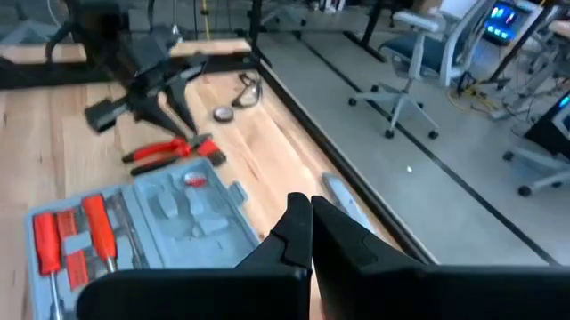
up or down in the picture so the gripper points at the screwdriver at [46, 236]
down
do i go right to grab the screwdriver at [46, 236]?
No
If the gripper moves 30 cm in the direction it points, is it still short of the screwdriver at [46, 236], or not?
No
